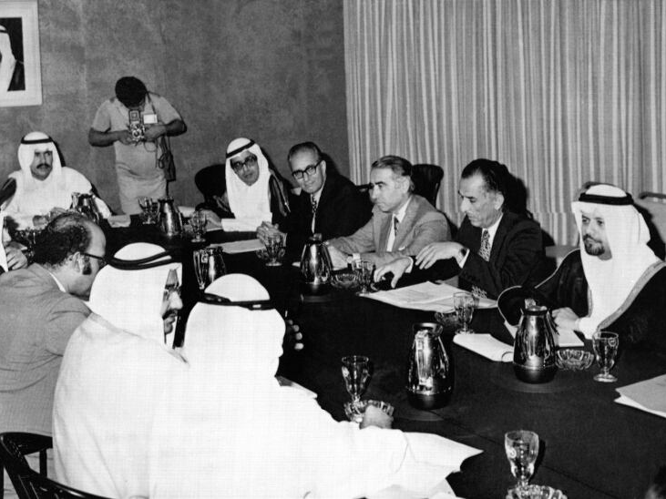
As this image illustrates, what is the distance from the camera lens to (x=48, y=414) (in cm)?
275

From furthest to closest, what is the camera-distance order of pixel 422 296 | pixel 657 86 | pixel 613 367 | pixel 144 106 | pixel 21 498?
pixel 144 106 → pixel 657 86 → pixel 422 296 → pixel 613 367 → pixel 21 498

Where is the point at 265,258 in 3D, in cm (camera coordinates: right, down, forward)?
(-34, 4, 428)

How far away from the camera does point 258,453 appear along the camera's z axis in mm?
1896

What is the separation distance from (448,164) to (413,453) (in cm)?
538

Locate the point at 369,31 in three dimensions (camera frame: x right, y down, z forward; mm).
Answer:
(350, -2093, 8055)

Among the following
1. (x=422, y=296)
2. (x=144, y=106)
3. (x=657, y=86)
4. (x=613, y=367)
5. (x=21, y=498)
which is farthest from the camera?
(x=144, y=106)

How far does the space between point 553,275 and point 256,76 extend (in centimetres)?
500

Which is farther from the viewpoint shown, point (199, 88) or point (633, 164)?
point (199, 88)

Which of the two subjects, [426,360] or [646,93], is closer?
[426,360]

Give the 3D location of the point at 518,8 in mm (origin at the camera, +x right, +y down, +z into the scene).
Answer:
(1395, -1809, 6305)

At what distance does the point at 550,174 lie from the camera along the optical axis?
249 inches

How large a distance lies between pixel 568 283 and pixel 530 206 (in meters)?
2.95

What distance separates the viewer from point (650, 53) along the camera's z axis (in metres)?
5.45

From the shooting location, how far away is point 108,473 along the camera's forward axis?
2.23 m

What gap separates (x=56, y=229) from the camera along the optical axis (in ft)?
10.0

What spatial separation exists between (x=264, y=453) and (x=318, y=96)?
6.79 meters

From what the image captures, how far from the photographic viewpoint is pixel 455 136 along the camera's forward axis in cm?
711

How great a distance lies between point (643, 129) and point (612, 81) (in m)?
0.40

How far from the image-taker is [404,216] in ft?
14.7

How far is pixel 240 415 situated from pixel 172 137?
5987 millimetres

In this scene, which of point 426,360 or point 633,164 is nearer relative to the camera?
point 426,360

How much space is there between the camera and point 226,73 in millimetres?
7828
